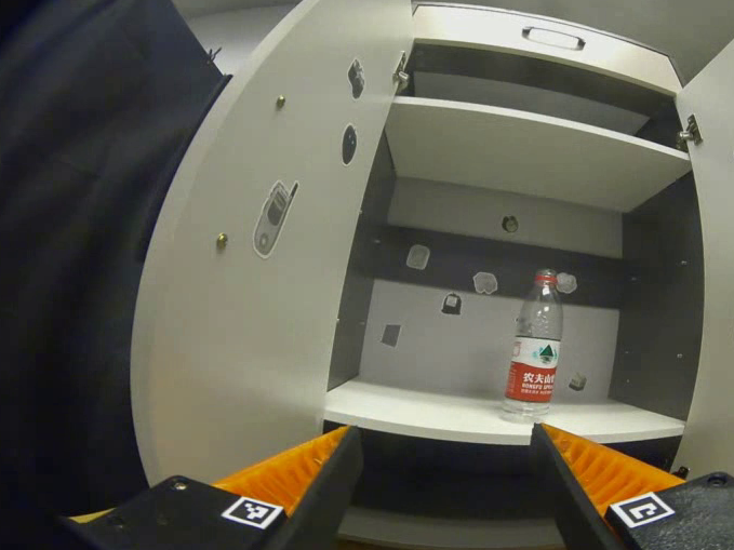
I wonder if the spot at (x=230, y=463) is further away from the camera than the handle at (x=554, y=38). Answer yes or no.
No
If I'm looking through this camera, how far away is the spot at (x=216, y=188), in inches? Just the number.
6.1
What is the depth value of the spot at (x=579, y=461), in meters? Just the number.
0.091
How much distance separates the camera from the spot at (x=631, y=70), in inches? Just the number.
14.1
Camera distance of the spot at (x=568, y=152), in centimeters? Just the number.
43.4
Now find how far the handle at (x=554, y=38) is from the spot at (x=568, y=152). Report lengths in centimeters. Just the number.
25.5
